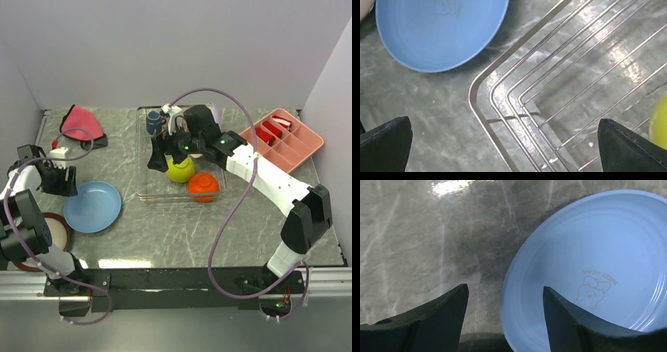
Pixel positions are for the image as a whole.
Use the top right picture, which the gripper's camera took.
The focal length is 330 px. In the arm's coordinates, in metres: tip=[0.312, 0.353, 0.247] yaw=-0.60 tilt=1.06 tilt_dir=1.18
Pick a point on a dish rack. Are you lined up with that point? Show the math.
Dish rack: pixel (575, 70)
Going straight down, the gripper lands at: (586, 130)
Gap right in the picture ≈ -0.011 m
Gap up in the picture ≈ 0.068 m
Picture right, in the arm's axes = (cos(yaw), sin(yaw)) = (cos(-0.60), sin(-0.60)) = (0.825, -0.565)
Picture up, in the arm's axes = (-sin(yaw), cos(yaw)) = (0.565, 0.825)
Move = gap right × picture right + gap up × picture up = -0.011 × (0.825, -0.565) + 0.068 × (0.565, 0.825) = (0.029, 0.062) m
Target = tip + move = (0.312, 0.353) + (0.029, 0.062) = (0.341, 0.415) m
Distance to move = √(0.029² + 0.062²) = 0.068 m
Lined up (within 0.02 m)? 0.068 ≥ 0.02, so no
